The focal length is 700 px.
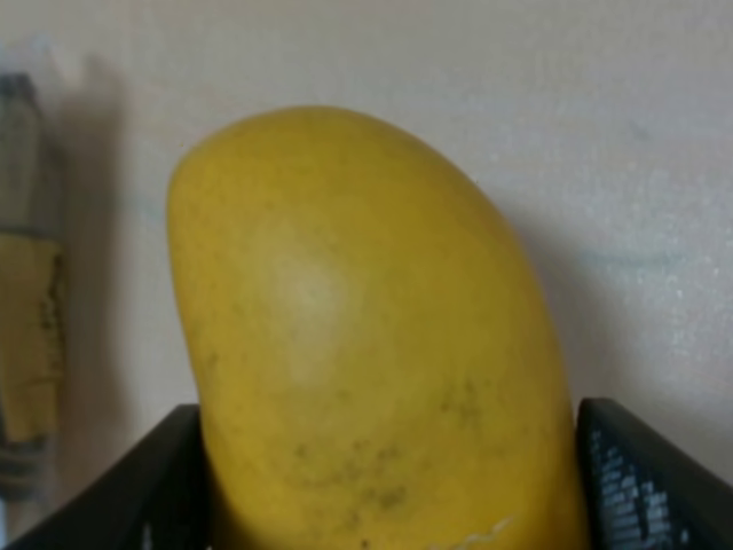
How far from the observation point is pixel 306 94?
6.52 inches

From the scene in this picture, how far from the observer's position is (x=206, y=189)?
96 millimetres

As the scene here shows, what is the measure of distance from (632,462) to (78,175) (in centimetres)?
12.9

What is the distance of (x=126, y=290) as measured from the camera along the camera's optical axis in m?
0.16

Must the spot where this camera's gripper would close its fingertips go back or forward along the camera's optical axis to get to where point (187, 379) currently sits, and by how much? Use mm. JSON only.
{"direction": "forward", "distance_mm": 36}

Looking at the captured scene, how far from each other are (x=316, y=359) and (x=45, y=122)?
101 millimetres

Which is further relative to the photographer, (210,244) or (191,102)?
(191,102)

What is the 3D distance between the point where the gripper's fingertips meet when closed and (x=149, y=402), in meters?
0.06

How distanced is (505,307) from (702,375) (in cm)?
9.8

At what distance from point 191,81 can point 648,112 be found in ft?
0.36

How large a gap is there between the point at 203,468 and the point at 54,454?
1.77 inches

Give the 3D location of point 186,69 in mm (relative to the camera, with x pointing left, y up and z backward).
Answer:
(43, 49, -164)

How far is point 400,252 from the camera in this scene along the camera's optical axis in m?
0.09

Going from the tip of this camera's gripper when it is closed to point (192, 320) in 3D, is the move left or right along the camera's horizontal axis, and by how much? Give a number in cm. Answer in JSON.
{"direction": "left", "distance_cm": 2.7}

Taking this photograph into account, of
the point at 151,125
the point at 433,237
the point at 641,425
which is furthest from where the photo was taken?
the point at 151,125

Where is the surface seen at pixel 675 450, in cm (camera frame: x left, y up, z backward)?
(-4.7, -2.7, -10.8)

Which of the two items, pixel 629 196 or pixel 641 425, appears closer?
pixel 641 425

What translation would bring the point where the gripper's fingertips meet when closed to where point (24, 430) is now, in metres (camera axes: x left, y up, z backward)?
(0.066, 0.001, -0.011)

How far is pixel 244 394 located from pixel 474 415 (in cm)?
2.9

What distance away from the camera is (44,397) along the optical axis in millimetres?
138

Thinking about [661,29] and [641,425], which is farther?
[661,29]

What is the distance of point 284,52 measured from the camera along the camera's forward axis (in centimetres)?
16.6

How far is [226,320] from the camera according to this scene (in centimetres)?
9.1

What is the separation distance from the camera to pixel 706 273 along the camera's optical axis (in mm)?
168

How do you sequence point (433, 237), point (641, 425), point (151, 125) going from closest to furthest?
1. point (433, 237)
2. point (641, 425)
3. point (151, 125)

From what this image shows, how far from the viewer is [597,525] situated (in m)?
0.12

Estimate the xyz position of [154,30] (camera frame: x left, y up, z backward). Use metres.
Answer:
(0.050, 0.058, -0.165)
